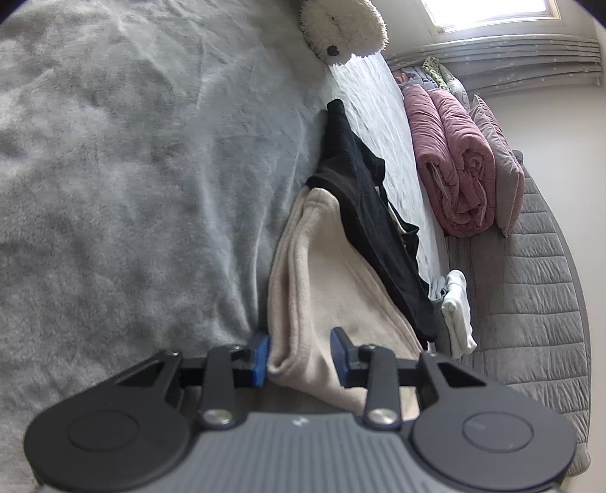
Comparing the point at x=211, y=277 with the point at x=406, y=333, the object at greater depth is the point at x=406, y=333.
Of the point at x=219, y=305 and the point at x=473, y=54, the one nearer the lens is the point at x=219, y=305.
Of the point at x=149, y=187 and the point at x=439, y=320, the shallower in depth is the point at x=149, y=187.
The distance between the lens and the point at x=353, y=255 is 9.3 inches.
